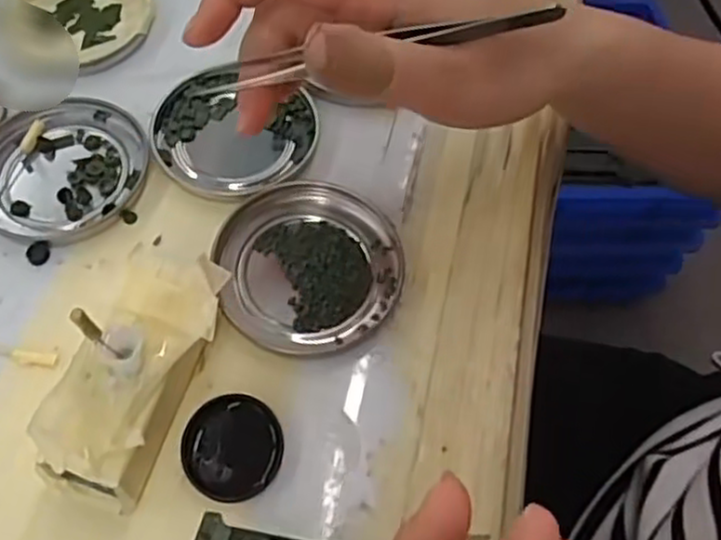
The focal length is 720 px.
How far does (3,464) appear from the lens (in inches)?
10.72

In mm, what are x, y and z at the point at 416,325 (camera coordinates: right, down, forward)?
(22, 21, 310)

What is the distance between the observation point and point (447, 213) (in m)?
0.334

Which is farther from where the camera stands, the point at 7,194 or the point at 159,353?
the point at 7,194

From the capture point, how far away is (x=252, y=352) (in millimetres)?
294

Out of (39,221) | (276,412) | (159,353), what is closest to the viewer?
(159,353)

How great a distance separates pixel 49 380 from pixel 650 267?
95.3 centimetres

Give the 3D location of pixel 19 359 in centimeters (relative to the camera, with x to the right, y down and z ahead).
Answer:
(-13.5, 3.4, 28.8)

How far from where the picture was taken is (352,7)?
0.232m

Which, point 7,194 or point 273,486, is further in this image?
point 7,194

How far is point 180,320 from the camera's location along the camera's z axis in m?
0.266

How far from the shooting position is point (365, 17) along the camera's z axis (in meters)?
0.234

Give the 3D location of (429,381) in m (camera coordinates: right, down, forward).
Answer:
(0.026, 0.041, 0.298)

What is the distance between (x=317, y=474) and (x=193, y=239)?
0.110 m

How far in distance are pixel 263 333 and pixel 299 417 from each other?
35mm

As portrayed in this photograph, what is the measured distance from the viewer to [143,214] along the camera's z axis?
0.323 m

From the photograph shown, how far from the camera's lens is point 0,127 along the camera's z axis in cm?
33.4

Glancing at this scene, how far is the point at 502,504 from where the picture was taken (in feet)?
0.924

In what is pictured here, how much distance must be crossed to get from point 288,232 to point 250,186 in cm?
3.1

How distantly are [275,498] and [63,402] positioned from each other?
0.266 ft

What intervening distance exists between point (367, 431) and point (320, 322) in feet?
0.151

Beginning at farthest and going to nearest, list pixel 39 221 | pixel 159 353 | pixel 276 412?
pixel 39 221, pixel 276 412, pixel 159 353

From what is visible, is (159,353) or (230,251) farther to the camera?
(230,251)
